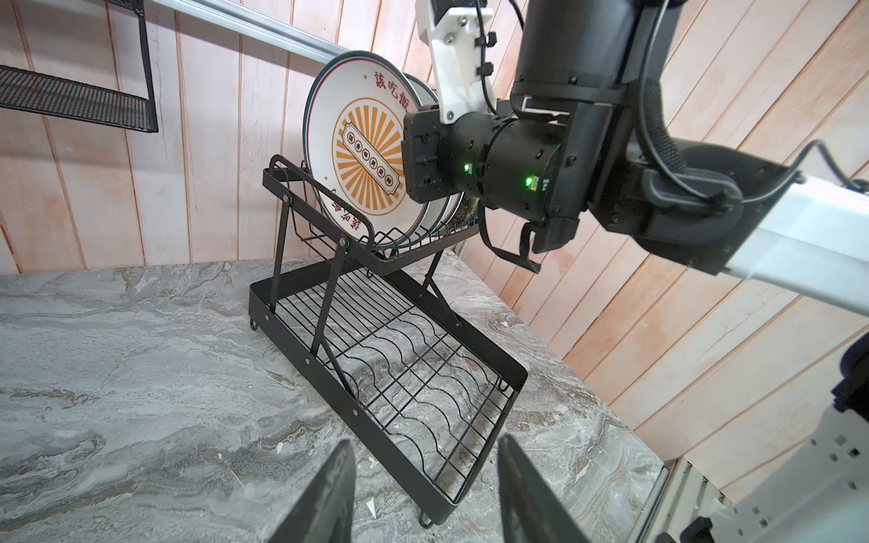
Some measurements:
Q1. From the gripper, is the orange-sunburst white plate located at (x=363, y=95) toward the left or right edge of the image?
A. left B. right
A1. A

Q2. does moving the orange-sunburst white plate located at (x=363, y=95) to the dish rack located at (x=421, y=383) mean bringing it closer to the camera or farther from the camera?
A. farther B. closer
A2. A

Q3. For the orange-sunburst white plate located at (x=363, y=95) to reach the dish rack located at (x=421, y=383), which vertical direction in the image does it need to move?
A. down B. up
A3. A

